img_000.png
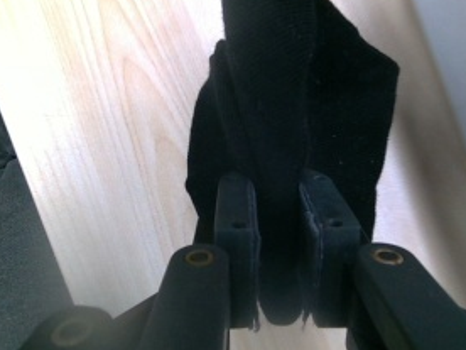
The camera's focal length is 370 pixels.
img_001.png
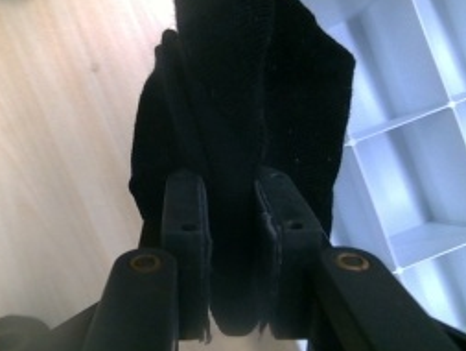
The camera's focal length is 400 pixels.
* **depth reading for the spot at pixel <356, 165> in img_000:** 154 mm
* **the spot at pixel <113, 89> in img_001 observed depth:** 254 mm
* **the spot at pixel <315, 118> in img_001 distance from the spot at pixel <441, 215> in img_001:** 167 mm
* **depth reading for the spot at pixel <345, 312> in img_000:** 78 mm
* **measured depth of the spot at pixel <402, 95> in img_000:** 176 mm
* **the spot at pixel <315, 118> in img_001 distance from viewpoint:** 149 mm
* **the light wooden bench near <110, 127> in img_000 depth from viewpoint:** 186 mm
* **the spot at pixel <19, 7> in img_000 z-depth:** 191 mm
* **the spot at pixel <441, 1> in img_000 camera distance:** 151 mm
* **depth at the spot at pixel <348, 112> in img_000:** 152 mm
